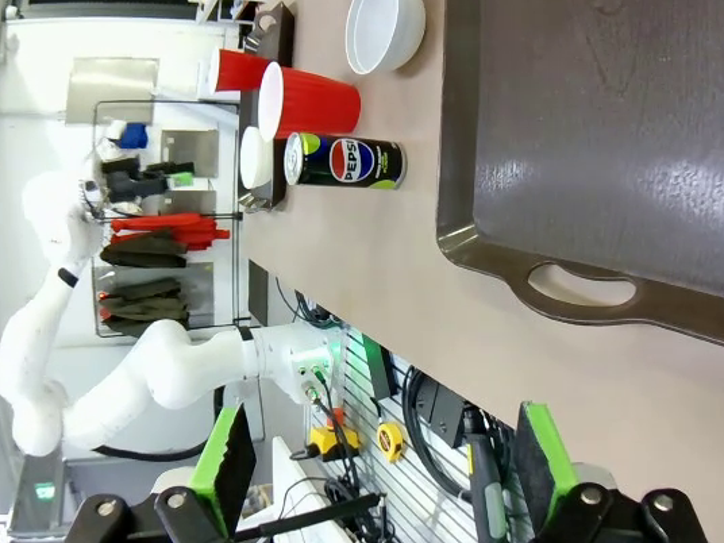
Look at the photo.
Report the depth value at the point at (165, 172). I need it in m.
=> ~0.819 meters
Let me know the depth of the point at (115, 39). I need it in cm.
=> ~332.4 centimeters
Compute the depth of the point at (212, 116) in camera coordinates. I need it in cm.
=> ~388.9 centimeters
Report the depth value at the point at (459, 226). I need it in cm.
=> ~40.1 centimeters
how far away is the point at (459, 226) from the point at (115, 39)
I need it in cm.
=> ~403.5 centimeters
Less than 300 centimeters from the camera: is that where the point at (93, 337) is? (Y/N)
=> N
